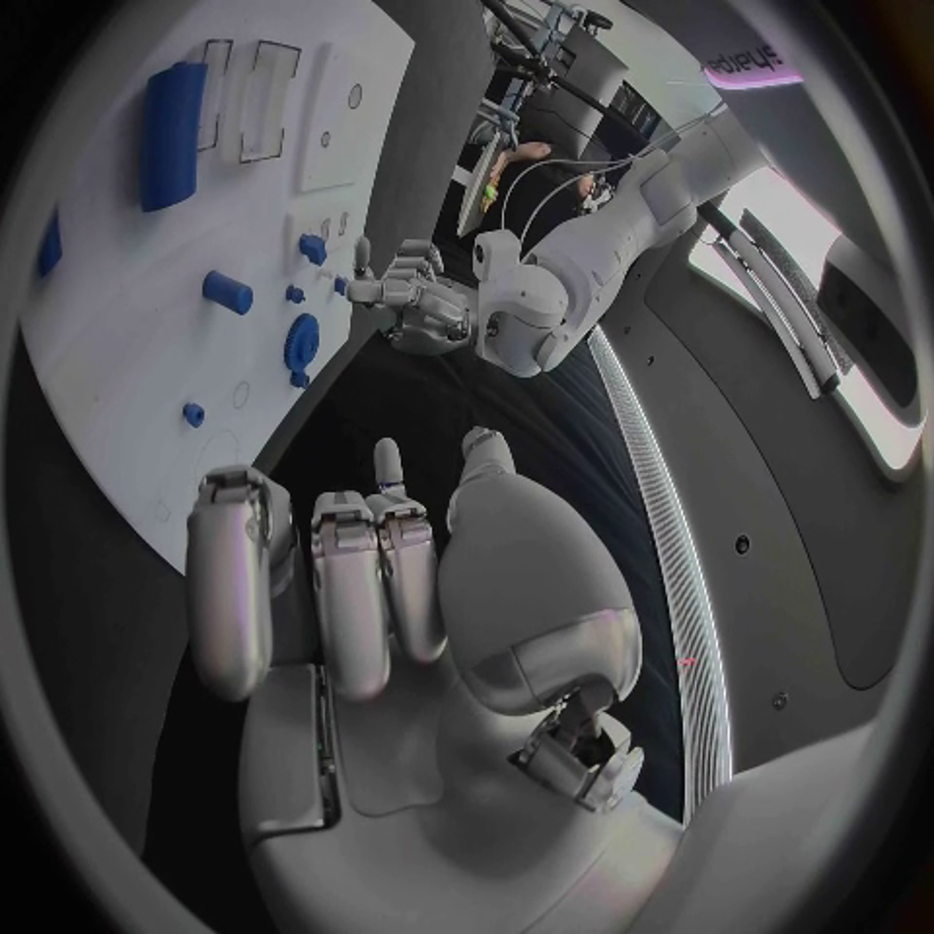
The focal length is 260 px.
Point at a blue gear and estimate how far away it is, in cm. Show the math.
Position in the image: (302, 339)
Endpoints: (301, 316), (301, 388)
Apparent size = 388 - 316 = 72 px
Actual size ≈ 7.1 cm
Distance from the camera = focal length × actual size / apparent size = 260 × 7.1 / 72 = 25.6 cm
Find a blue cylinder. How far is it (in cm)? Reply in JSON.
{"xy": [244, 300], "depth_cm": 11.3}
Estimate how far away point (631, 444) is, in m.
1.717
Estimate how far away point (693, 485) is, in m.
1.118
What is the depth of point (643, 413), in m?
1.686
